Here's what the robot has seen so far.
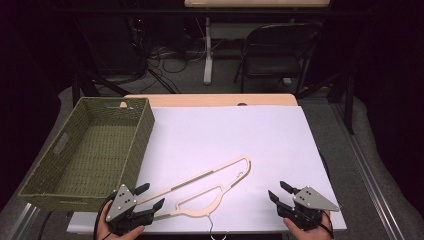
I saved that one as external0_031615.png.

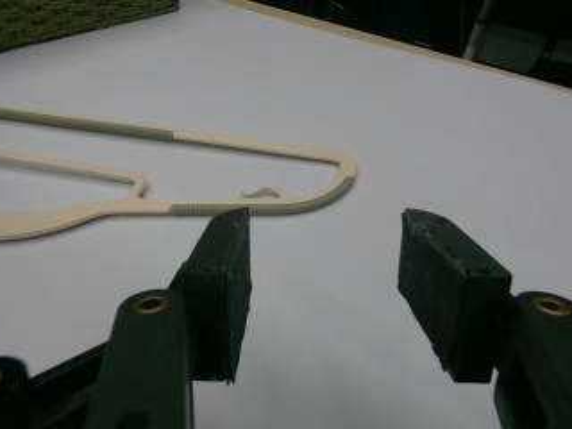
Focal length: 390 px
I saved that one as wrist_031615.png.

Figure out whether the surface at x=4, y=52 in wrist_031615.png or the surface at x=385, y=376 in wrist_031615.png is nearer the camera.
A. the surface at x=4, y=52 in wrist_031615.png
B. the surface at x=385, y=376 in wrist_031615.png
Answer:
B
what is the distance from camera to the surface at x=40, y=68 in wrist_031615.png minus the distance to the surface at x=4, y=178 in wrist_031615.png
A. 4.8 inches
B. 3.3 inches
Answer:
A
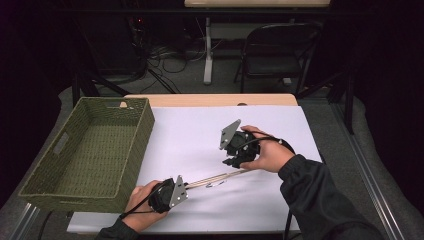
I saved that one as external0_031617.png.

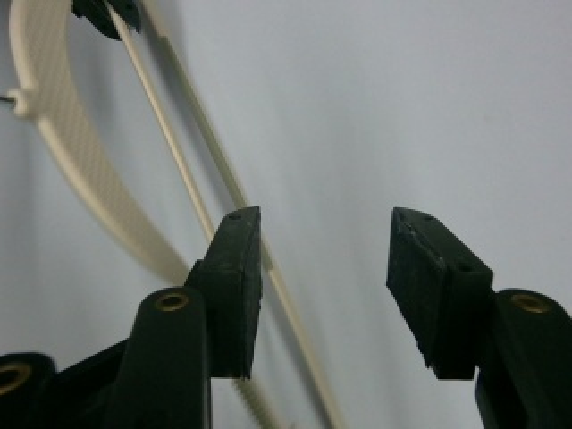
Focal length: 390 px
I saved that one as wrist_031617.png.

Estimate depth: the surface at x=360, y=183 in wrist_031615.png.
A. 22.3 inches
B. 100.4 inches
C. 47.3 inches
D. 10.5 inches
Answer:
D
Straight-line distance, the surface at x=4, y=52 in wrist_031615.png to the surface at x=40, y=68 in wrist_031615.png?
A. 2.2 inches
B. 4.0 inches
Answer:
A
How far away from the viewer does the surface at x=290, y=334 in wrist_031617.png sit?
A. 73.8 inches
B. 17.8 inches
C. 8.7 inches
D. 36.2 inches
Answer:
C
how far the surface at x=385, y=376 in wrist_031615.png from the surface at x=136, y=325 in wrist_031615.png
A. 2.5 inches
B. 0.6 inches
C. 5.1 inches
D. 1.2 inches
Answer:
C
